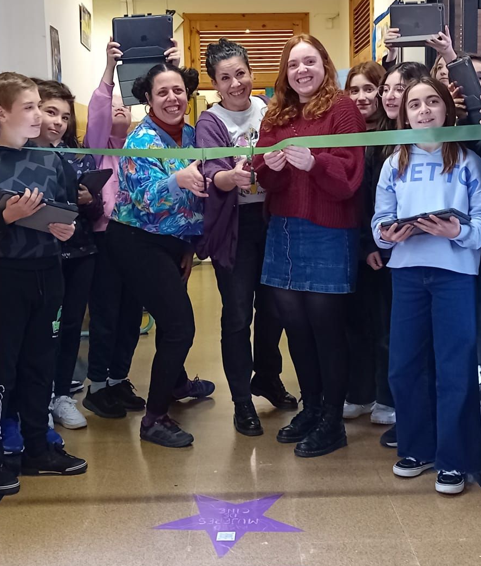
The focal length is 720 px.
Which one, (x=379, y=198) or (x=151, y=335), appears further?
(x=151, y=335)

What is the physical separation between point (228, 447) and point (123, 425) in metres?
0.52

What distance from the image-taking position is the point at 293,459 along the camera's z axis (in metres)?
2.62

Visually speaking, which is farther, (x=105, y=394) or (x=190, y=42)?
(x=190, y=42)

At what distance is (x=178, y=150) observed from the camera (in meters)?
2.50

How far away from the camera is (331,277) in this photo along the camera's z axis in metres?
2.47

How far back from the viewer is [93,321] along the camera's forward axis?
3.25 meters

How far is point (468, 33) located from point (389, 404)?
2.16 meters

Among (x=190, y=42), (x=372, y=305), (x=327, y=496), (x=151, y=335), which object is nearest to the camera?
(x=327, y=496)

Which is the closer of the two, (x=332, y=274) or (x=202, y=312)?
(x=332, y=274)

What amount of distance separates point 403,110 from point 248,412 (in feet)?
4.29

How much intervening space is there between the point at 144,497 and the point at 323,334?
803 millimetres

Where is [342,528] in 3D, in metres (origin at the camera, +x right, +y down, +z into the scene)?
(0.30, 0.71, 2.13)

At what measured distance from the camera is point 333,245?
246cm

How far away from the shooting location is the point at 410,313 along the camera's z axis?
235 cm

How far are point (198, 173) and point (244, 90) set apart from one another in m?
0.42

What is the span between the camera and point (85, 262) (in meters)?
3.02

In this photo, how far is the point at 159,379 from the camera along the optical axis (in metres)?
2.74

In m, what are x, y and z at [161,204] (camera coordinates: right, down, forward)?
(-0.28, -0.28, 2.57)

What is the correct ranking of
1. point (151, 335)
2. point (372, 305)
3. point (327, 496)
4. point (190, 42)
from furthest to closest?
point (190, 42) → point (151, 335) → point (372, 305) → point (327, 496)

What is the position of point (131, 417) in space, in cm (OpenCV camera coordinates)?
(-47, 57, 314)

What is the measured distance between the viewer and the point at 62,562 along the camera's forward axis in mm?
1998

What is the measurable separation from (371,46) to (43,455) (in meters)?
5.12
